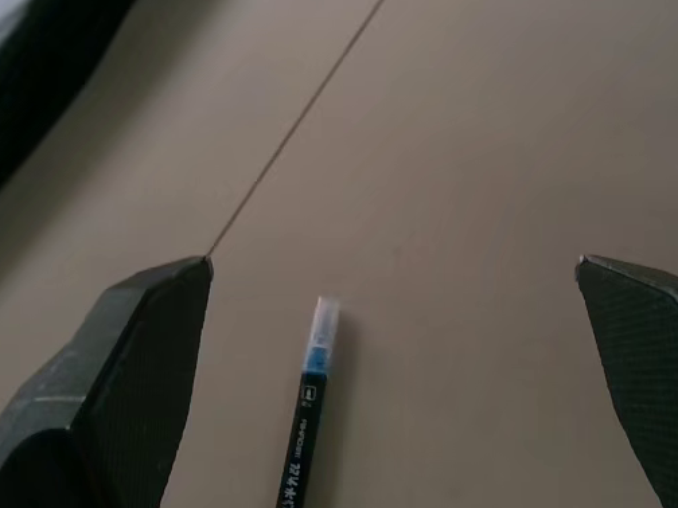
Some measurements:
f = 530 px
What is the depth value of the spot at (195, 344)?
A: 4.4 centimetres
B: 9.3 centimetres
B
Of the two, the spot at (82, 182) and the spot at (342, 425), which one is farther back?
A: the spot at (82, 182)
B: the spot at (342, 425)
A
How far away does the spot at (106, 491) sit from the point where this was shot?
A: 13.1 centimetres
B: 6.2 centimetres
B
Which is closest to the camera between the spot at (234, 231) and the spot at (610, 332)?
A: the spot at (610, 332)
B: the spot at (234, 231)
A
camera to the spot at (144, 6) distance pls
A: 69.6 centimetres
B: 36.2 centimetres
B
